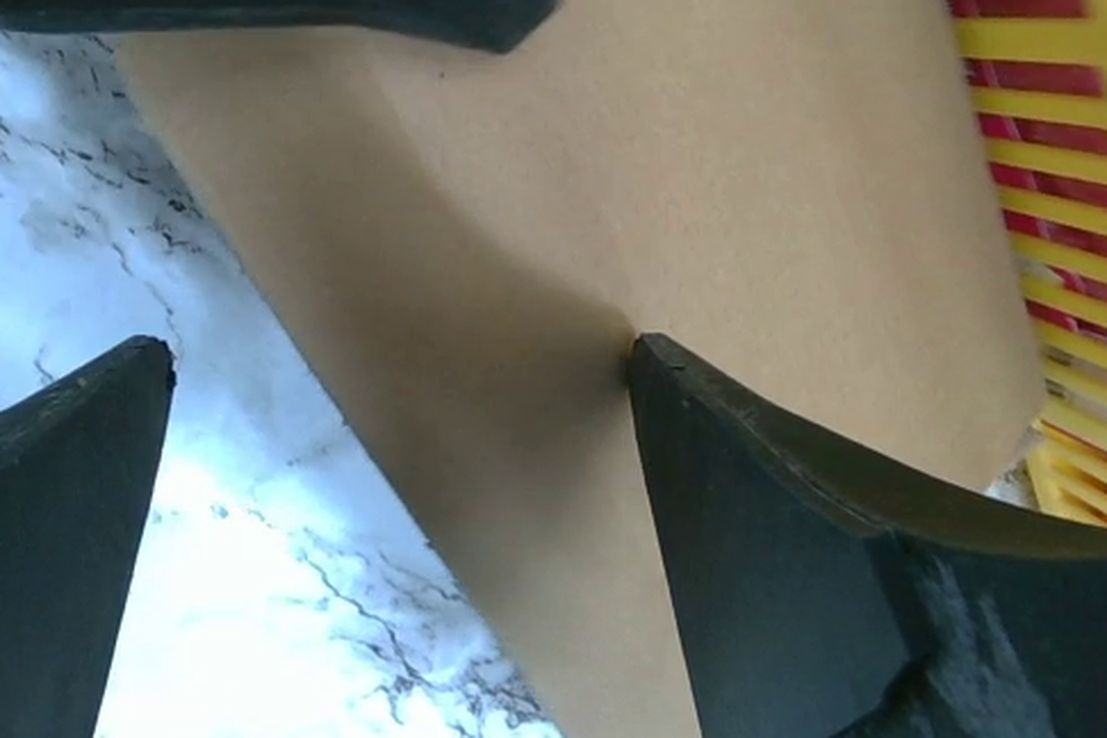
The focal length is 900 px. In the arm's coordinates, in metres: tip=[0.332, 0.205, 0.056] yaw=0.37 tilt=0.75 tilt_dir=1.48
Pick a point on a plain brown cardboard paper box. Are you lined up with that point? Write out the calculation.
Plain brown cardboard paper box: pixel (727, 158)
Spot straight below the gripper: (395, 355)
Error right in the image ≈ 0.063 m
Error up in the image ≈ 0.030 m
Image right, in the arm's axes = (cos(yaw), sin(yaw)) = (cos(0.37), sin(0.37)) = (0.932, 0.362)
Image up, in the arm's axes = (-sin(yaw), cos(yaw)) = (-0.362, 0.932)
Move = error right * image right + error up * image up = 0.063 * (0.932, 0.362) + 0.030 * (-0.362, 0.932) = (0.048, 0.051) m
Goal = tip + move = (0.332, 0.205) + (0.048, 0.051) = (0.380, 0.256) m
Length of the move = sqrt(0.048^2 + 0.051^2) = 0.070 m
Lined up (within 0.02 m)? 0.070 >= 0.02, so no
